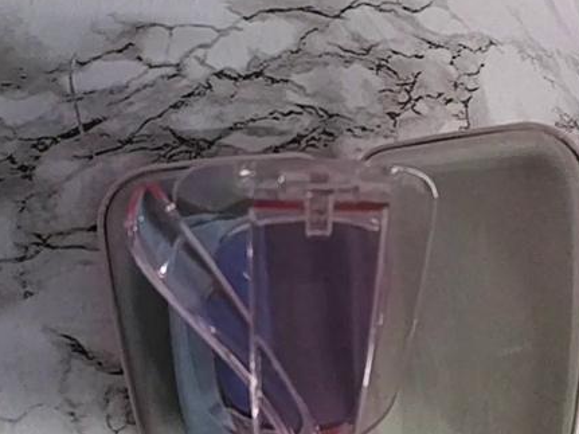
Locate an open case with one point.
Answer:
[499, 363]

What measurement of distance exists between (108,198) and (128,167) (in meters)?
0.010

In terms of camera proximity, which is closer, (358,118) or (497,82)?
(358,118)

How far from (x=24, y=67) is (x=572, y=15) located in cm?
28.6

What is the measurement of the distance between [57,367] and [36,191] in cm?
4.8

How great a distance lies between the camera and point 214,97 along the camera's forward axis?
131mm

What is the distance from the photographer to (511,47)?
193mm

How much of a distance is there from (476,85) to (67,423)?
0.197 m

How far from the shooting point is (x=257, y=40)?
13.7 cm

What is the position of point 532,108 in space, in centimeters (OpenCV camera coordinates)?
(11.9, -5.6, 19.9)

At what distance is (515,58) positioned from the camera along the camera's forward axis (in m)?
0.194

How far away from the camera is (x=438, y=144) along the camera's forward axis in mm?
108

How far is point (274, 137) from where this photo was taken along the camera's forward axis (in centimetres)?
13.9

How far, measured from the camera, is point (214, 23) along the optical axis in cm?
13.1

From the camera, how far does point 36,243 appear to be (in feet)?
0.356

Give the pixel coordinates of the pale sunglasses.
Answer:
(270,309)

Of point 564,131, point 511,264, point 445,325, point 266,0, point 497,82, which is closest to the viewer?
point 511,264

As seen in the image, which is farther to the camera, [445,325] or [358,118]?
[358,118]

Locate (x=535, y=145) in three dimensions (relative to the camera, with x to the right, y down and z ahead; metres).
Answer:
(0.050, -0.015, 0.083)
